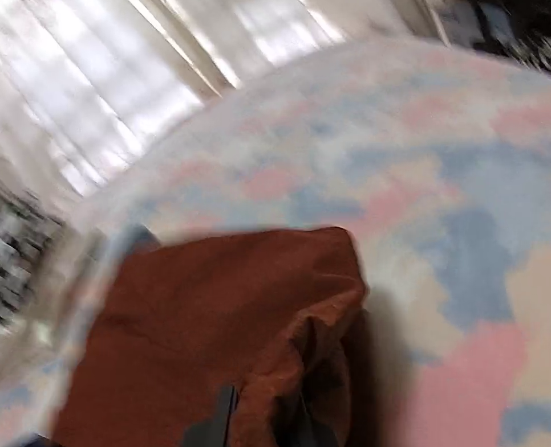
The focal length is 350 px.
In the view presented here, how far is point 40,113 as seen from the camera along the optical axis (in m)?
1.202

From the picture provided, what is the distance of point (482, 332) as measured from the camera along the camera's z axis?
173 mm

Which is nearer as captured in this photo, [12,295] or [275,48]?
[12,295]

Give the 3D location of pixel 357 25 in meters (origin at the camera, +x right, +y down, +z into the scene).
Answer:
(0.283, -0.707, 1.057)

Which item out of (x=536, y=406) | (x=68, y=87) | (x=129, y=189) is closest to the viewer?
(x=536, y=406)

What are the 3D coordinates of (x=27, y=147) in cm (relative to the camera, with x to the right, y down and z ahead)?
(-106.8, -40.4, 124.4)

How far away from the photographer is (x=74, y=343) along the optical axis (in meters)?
0.426

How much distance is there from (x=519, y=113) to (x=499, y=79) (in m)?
0.112

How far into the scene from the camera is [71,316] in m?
0.500

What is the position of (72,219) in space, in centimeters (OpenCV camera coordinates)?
(-69.6, -4.6, 107.1)

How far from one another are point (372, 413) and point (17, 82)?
1635 millimetres

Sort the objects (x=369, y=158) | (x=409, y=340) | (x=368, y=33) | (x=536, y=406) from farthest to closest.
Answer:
(x=368, y=33)
(x=369, y=158)
(x=409, y=340)
(x=536, y=406)

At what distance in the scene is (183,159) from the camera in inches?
30.87

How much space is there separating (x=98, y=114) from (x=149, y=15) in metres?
0.459

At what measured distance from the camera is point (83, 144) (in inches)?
52.08

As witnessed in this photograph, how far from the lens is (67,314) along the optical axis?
1.679ft

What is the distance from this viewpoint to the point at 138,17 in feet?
3.507

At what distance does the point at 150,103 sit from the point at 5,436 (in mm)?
1242

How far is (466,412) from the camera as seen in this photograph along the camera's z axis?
0.467 feet

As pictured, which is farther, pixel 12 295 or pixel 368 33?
pixel 368 33

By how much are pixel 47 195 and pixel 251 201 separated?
53.06 inches

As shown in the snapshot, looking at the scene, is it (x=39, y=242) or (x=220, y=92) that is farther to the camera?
(x=220, y=92)

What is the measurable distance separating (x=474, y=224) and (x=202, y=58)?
123.2 cm
